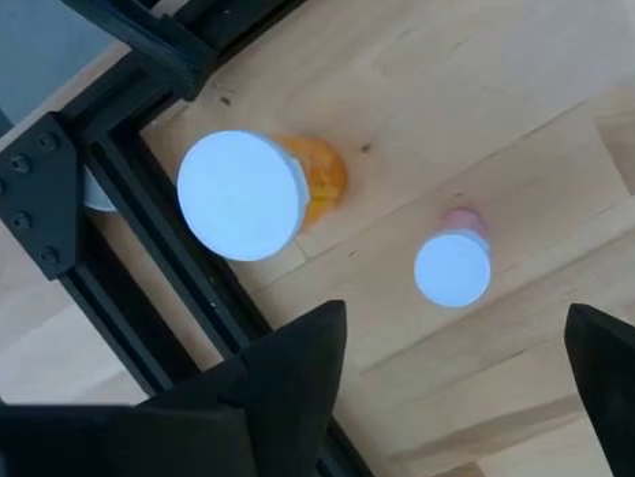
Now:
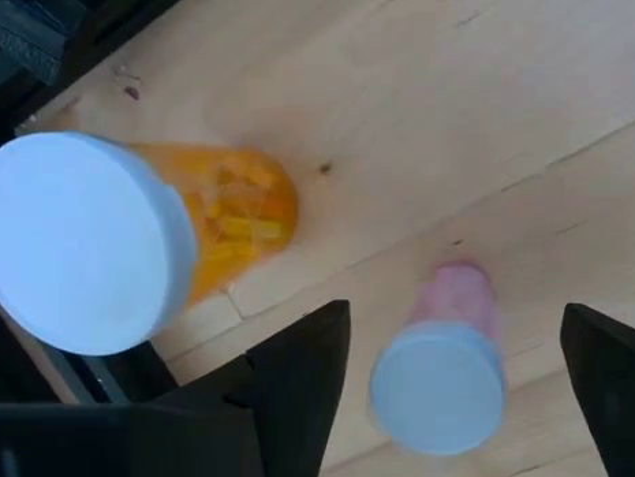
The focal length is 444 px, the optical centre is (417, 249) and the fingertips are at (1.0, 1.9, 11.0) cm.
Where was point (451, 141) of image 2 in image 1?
[452, 125]
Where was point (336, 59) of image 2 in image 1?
[370, 73]
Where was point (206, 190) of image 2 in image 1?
[306, 164]
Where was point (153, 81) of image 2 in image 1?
[240, 92]
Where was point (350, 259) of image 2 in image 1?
[385, 210]
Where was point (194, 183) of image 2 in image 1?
[301, 159]
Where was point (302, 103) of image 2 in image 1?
[348, 103]
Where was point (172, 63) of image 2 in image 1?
[255, 79]
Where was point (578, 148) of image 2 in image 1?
[537, 126]
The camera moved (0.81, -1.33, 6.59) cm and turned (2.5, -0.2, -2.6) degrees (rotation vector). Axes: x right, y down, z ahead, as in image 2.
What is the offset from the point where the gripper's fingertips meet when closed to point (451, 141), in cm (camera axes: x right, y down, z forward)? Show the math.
Same point in image 1: (452, 125)
Lens distortion: small
Corrected for the turn = (452, 125) rotated by (-2.5, 0.2, 2.6) degrees = (458, 147)
Shift in x = 458 - 451 = 7 px, too small to triangulate
Depth ≈ 13.5 cm
Right of the camera = (x - centre x) · depth / focal length = (451 - 417) · 13.5 / 444 = 1.0 cm
Down from the camera = (y - centre y) · depth / focal length = (141 - 249) · 13.5 / 444 = -3.3 cm
From the fingertips = (right, down, depth) - fingertips = (1.0, -3.3, 13.5) - (1.0, 1.9, 11.0) = (0.0, -5.2, 2.5) cm
Between the fingers? no
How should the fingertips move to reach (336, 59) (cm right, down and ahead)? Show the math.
Same point in image 1: (370, 73)
Lens distortion: small
Corrected for the turn = (370, 73) rotated by (-2.5, 0.2, 2.6) degrees = (380, 93)
Shift in x = 380 - 336 = 44 px
Pixels from centre = 380 - 417 = -37 px
Depth = (focal length · move right - pixels from centre · move ahead) / shift = (444 · 0.81 - (-37) · 6.59) / 44 = (359.64 - (-243.83)) / 44 = 603.47 / 44 = 13.7 cm
Right of the camera = (x - centre x) · depth / focal length = (336 - 417) · 13.7 / 444 = -2.5 cm
Down from the camera = (y - centre y) · depth / focal length = (59 - 249) · 13.7 / 444 = -5.9 cm
From the fingertips = (right, down, depth) - fingertips = (-2.5, -5.9, 13.7) - (1.0, 1.9, 11.0) = (-3.5, -7.8, 2.7) cm
Between the fingers? no
